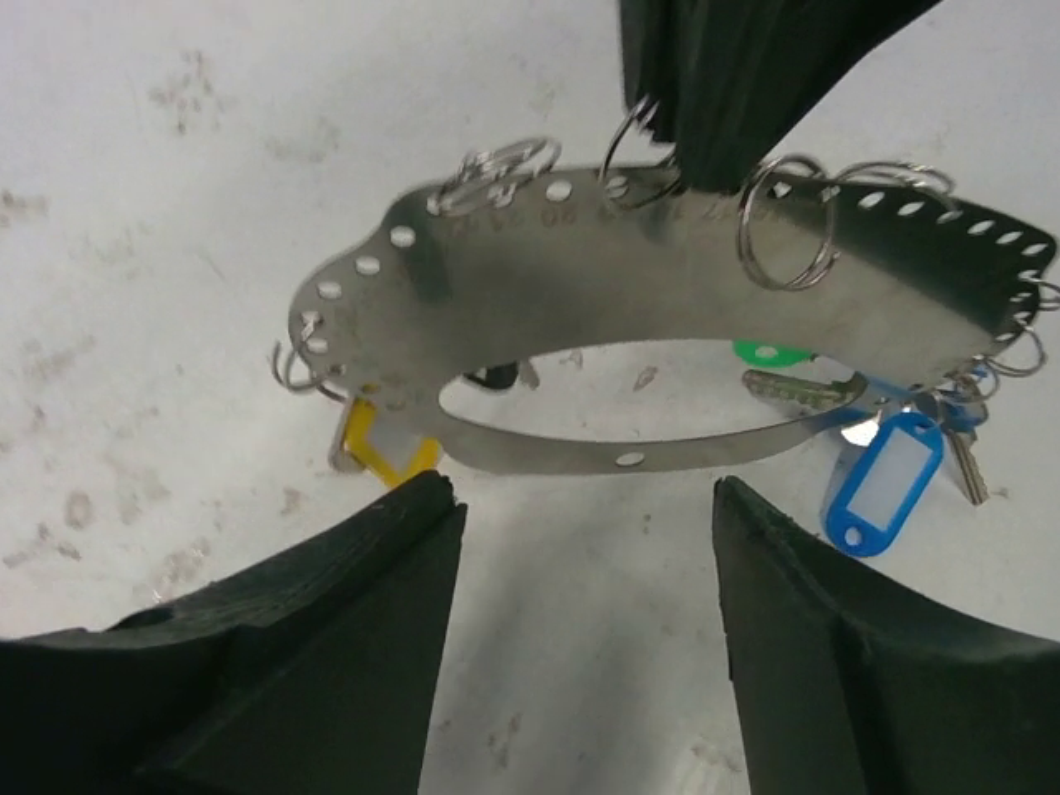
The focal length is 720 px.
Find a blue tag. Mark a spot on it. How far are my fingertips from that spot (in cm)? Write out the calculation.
Where the fingertips would meet: at (580, 488), depth ≈ 14.9 cm
Blue tag: at (890, 476), depth ≈ 23.2 cm
Forward = object depth - fingertip depth = 23.2 - 14.9 = 8.3 cm
Right of the fingertips ≈ 9.7 cm
Down from the fingertips ≈ 0.6 cm
Total distance = sqrt(forward^2 + right^2 + down^2) = sqrt(8.3^2 + 9.7^2 + 0.6^2) = 12.8 cm
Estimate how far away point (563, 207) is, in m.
0.117
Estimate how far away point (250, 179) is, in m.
0.243
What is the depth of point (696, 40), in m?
0.084
